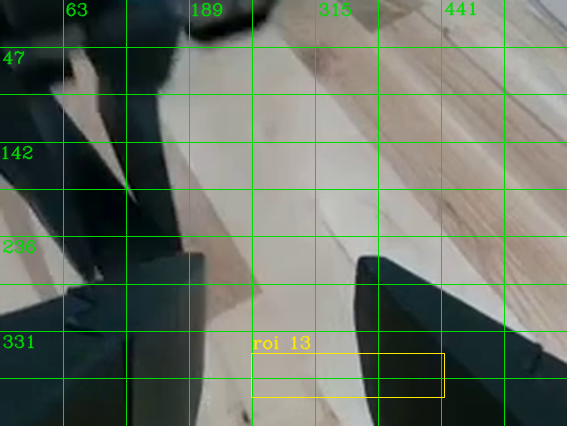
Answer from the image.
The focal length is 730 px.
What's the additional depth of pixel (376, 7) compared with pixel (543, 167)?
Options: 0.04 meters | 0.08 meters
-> 0.08 meters
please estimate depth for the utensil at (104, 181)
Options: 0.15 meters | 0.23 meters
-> 0.23 meters
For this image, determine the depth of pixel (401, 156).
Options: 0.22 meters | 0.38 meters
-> 0.38 meters
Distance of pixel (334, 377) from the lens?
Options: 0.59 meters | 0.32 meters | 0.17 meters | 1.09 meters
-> 0.32 meters
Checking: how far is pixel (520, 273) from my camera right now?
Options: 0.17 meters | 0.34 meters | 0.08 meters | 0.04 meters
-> 0.34 meters
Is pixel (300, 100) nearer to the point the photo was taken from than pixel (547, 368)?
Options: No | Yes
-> No
